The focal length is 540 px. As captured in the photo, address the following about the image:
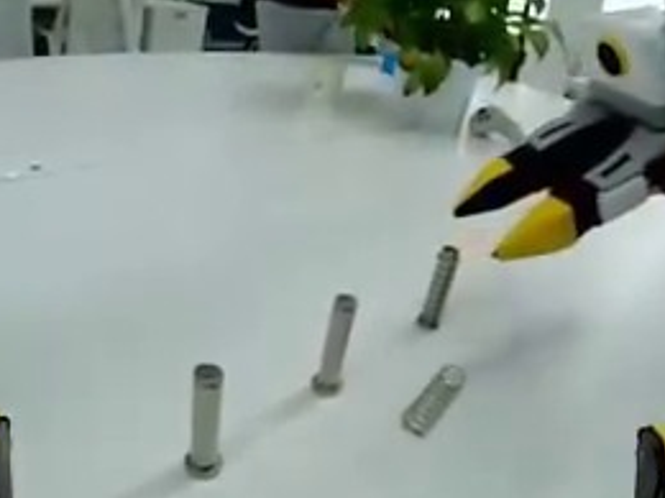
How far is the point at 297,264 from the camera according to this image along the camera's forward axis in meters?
0.405

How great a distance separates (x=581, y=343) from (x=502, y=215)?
0.763 feet

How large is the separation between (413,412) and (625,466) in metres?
0.126

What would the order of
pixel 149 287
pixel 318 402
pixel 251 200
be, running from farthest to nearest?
pixel 251 200 > pixel 149 287 > pixel 318 402

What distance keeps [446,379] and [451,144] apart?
1.900 ft

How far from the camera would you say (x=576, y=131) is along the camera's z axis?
1.044ft

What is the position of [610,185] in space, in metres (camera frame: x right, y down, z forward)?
(0.158, -0.032, 0.277)

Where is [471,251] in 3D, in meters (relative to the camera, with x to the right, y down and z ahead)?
(0.125, 0.004, 0.475)

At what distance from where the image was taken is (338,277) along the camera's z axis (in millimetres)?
401

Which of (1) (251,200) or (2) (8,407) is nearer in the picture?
(2) (8,407)

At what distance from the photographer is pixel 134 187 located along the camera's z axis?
475 mm

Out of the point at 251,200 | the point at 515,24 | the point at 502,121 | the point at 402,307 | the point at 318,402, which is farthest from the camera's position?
the point at 502,121

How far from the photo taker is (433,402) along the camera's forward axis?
0.286 m

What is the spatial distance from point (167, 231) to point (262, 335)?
5.66 inches

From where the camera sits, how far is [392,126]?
0.861 metres

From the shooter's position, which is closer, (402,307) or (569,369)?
(569,369)

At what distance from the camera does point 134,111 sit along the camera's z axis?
0.698 m

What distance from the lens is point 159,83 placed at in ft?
2.896

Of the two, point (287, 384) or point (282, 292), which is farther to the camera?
point (282, 292)

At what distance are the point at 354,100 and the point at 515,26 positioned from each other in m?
0.334

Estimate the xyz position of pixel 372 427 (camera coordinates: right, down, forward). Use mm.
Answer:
(20, 92, 266)

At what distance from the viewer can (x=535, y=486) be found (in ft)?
0.784

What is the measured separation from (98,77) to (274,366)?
30.03 inches
